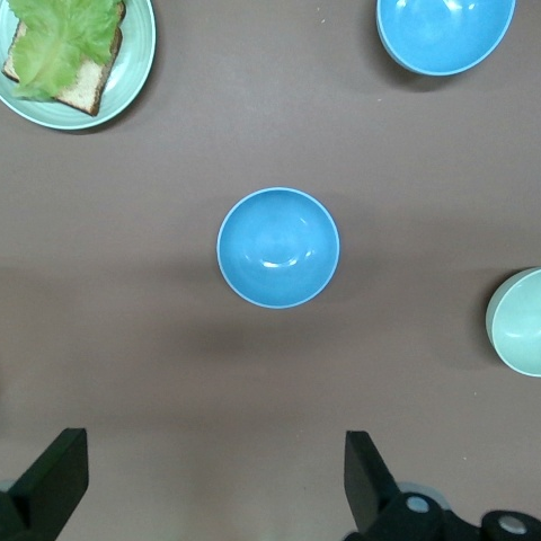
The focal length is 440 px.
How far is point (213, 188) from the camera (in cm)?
51.6
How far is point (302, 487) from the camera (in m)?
0.611
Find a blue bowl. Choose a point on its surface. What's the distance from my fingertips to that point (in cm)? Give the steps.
Where the fingertips would meet: pixel (218, 440), depth: about 16.4 cm
Blue bowl: pixel (278, 241), depth: about 51.7 cm
Ahead = object depth - fingertip depth = 51.7 - 16.4 = 35.3 cm
Right of the fingertips: about 4.9 cm
Down from the fingertips: about -10.2 cm
Straight-line distance = sqrt(ahead^2 + right^2 + down^2) = sqrt(35.3^2 + 4.9^2 + (-10.2)^2) = 37.1 cm
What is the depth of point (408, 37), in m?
0.466
